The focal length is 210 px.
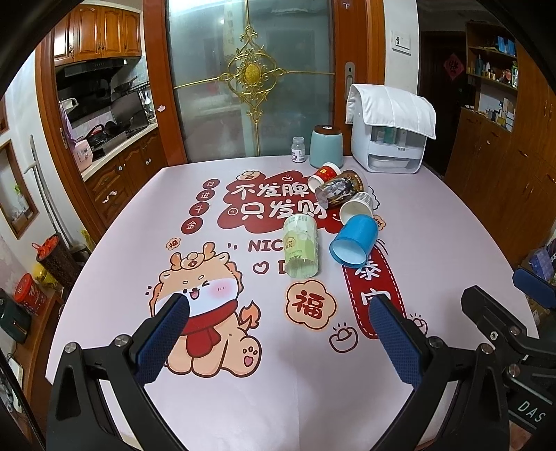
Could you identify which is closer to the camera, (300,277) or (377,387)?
(377,387)

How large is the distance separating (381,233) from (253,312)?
1.056 ft

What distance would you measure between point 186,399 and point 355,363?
0.806 ft

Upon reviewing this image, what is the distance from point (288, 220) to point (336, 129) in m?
0.423

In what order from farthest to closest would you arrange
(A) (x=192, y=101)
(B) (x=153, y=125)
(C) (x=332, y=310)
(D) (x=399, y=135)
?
(B) (x=153, y=125)
(A) (x=192, y=101)
(D) (x=399, y=135)
(C) (x=332, y=310)

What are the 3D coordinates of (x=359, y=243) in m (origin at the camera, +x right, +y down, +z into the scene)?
(0.139, 0.013, 0.343)

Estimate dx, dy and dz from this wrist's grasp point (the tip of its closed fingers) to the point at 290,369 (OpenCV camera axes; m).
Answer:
(0.019, 0.150, 0.122)

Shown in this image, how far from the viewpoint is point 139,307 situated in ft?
1.057

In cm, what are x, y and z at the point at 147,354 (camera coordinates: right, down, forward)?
(-5.2, 4.8, 6.4)

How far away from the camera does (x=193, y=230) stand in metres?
0.477

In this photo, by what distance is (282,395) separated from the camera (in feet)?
0.733

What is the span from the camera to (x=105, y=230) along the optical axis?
112.4cm

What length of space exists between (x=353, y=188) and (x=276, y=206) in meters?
0.195

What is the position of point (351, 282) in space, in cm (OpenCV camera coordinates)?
(13.2, 8.3, 35.5)

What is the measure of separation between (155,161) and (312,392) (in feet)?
7.380

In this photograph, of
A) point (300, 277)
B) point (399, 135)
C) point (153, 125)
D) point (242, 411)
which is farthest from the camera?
point (153, 125)

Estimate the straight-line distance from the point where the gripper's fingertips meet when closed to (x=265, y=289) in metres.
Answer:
0.231

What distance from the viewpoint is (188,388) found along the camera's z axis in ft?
0.740

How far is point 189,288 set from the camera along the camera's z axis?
0.358 m

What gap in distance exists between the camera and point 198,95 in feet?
2.120

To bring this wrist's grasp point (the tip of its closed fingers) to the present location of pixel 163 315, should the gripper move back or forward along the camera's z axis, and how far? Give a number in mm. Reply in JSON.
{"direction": "back", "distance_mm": 45}

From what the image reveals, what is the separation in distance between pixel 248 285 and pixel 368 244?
0.727ft

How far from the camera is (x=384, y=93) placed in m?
0.489

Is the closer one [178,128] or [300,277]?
[300,277]

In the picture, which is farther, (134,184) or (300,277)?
(134,184)

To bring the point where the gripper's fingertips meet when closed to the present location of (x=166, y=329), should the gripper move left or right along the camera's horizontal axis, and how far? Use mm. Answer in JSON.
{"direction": "left", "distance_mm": 51}

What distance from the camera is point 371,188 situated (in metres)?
0.587
